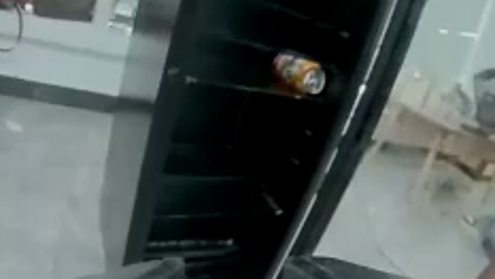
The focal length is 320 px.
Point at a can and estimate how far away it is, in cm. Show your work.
Position in the image: (298, 73)
Edges: (273, 65), (325, 84)
Apparent size = sqrt((325 - 273)^2 + (84 - 65)^2) = 55 px
Actual size: about 11.2 cm
Depth = focal length * actual size / apparent size = 320 * 11.2 / 55 = 65.2 cm
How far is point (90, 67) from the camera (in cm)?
143.1
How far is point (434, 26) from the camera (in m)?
0.529
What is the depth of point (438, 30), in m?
0.526
